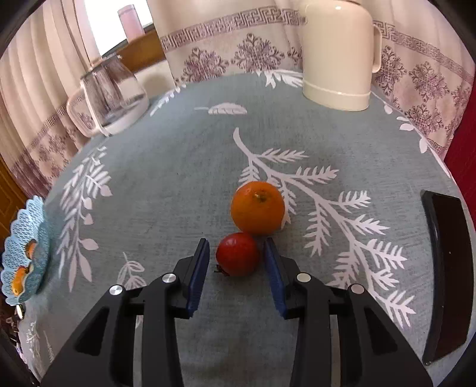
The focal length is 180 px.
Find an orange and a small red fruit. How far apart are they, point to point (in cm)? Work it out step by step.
Orange: at (257, 208), depth: about 11.8 cm
Small red fruit: at (238, 253), depth: about 10.6 cm
Difference across the image: about 2.9 cm
Depth difference = 11.8 - 10.6 = 1.2 cm
Straight-line distance = sqrt(difference across the image^2 + depth difference^2) = sqrt(2.9^2 + 1.2^2) = 3.1 cm
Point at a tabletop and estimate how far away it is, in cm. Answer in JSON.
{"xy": [178, 166], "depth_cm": 20.7}
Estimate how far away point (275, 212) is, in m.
0.120
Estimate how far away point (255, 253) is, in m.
0.111
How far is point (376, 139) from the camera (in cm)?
17.2
